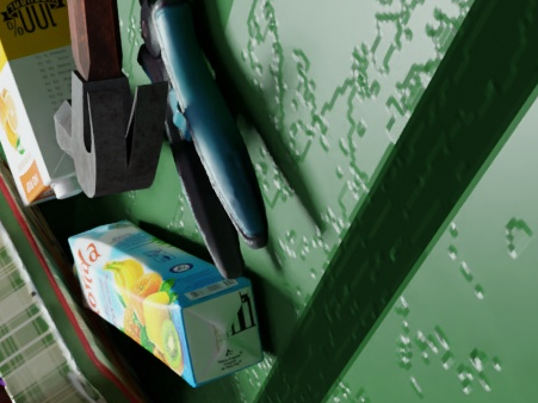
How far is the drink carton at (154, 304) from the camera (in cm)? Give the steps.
Edges: (83, 231), (257, 364)
Physical size ≈ 9.5 cm
Size in the image = √((257 - 83)² + (364 - 231)²) = 219 px
Focal length ≈ 1090 px
Depth = focal length × physical size / size in the image = 1090 × 9.5 / 219 = 47.3 cm
